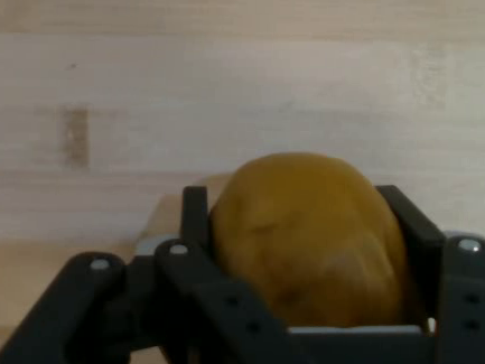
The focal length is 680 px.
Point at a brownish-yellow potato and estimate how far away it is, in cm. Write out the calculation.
Position in the image: (308, 242)
Opposite edges: (214, 245), (401, 235)
Size in pixels = sqrt((401 - 214)**2 + (245 - 235)**2) = 187 px
Actual size ~ 4.2 cm
Depth = focal length * actual size / size in pixels = 680 * 4.2 / 187 = 15.3 cm
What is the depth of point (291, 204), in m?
0.154
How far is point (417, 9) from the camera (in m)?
0.246
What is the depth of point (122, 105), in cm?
22.8
